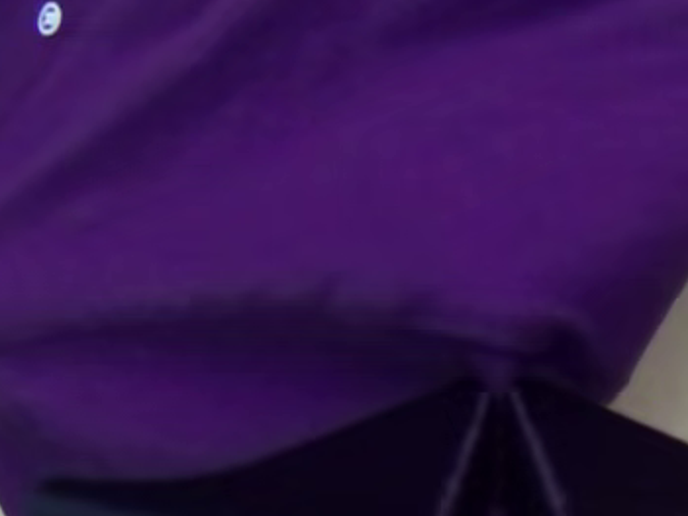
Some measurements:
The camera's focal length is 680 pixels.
Operator: Which is nearer in depth, point (496, 75) or point (191, 220)?
Robot: point (496, 75)
Operator: Who is nearer to the camera, point (612, 448) or point (183, 346)?
Robot: point (612, 448)
Operator: Measure the straight-line distance from point (155, 232) to point (240, 181). A rough figure will do.
Robot: approximately 1 inch
Operator: the depth at point (155, 232)? A rough figure will do.
Robot: approximately 6 inches
Operator: How far away does point (38, 358) sit from the point where this was shot? A rough figure will do.
Robot: approximately 7 inches
Operator: How far from the camera would you say point (240, 181) is? A rough figure will do.
Robot: approximately 6 inches
Operator: What is the true 3D distance from point (191, 220) to point (612, 448)? A rough figure will do.
Robot: approximately 5 inches
